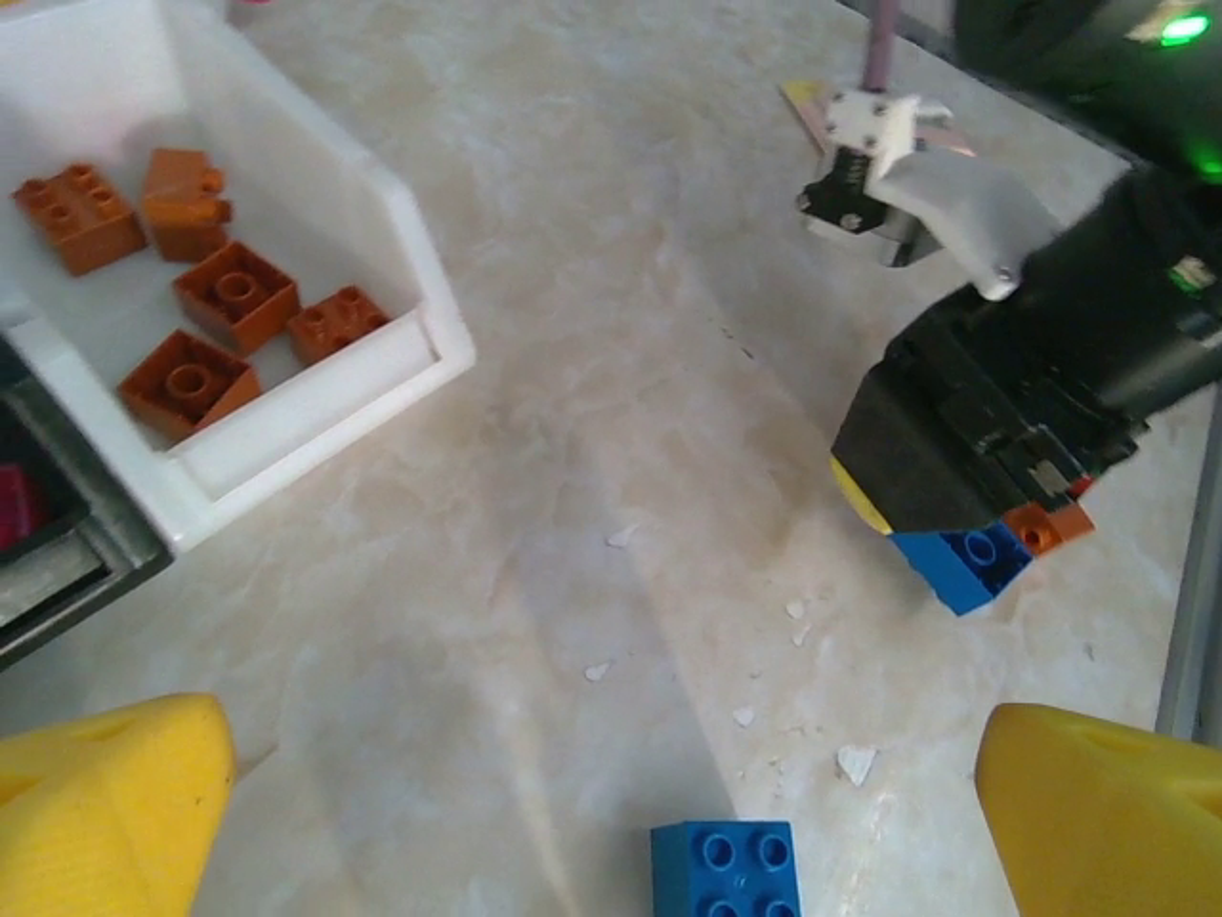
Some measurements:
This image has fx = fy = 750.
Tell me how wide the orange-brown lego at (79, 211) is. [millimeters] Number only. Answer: 32
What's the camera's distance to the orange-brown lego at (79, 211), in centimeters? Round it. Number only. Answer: 29
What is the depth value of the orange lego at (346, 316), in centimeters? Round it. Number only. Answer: 29
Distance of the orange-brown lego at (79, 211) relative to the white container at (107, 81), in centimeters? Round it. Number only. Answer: 5
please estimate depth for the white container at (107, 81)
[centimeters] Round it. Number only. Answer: 28
